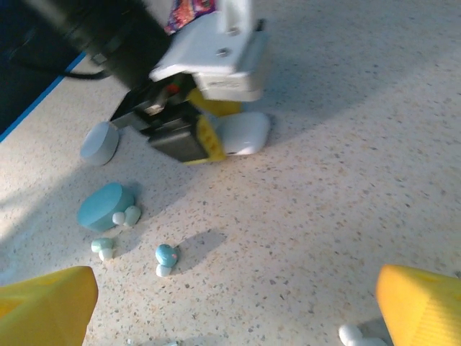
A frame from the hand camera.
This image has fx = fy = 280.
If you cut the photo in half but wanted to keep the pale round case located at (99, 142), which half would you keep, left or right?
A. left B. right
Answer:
A.
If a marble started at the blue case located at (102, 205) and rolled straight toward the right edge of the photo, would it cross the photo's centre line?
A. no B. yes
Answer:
B.
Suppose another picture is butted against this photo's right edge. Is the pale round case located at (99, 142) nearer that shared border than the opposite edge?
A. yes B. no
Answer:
B.
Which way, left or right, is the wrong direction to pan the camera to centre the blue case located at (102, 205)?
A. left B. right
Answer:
B.
